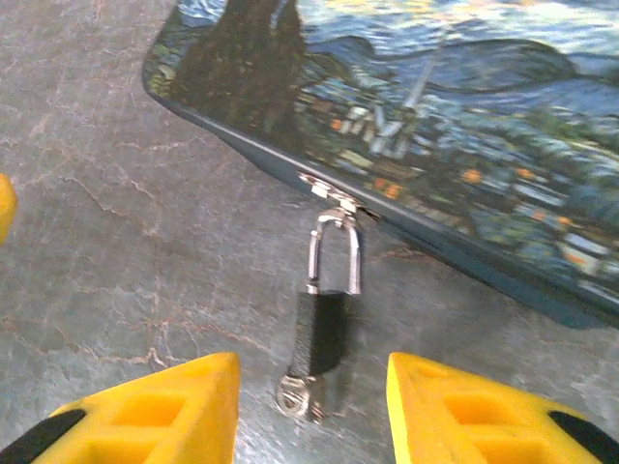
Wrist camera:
> What's the horizontal offset of the padlock located at column 324, row 333 from the tool tip in this view, in centimetres? Use a full sentence.
The TCP must translate sideways to align with the padlock located at column 324, row 333, by 0.4 cm to the right.
> What's the camera depth reading for the padlock located at column 324, row 333, in centimetres? Use a full sentence.
The photo places the padlock located at column 324, row 333 at a depth of 13.8 cm.
